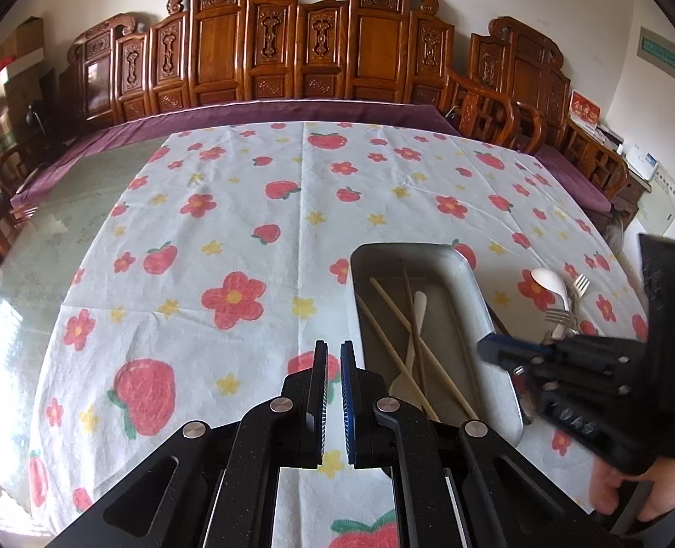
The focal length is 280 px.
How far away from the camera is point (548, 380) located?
115 mm

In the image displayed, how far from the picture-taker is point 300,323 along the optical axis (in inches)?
10.52

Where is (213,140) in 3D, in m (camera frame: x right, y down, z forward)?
(-0.262, -0.286, 0.512)

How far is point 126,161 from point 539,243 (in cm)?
84.4

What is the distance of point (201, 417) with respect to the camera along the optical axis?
0.654 feet

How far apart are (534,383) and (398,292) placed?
18.6cm

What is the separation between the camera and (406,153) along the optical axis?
514 millimetres

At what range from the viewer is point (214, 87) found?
0.970 metres

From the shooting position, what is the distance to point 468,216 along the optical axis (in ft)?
1.319

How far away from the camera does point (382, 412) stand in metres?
0.075

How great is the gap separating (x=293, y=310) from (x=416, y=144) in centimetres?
46.7

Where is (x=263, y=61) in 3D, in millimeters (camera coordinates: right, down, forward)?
(-314, -911, 928)

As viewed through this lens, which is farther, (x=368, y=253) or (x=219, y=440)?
(x=368, y=253)

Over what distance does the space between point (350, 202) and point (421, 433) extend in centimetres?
35.7

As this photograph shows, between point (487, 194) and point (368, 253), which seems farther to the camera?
point (487, 194)

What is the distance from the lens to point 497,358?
0.158m

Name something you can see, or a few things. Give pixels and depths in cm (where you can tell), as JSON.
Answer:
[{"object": "metal tray", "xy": [473, 289], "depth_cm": 24.8}, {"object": "table", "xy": [36, 243]}]

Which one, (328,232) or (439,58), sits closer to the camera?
(328,232)
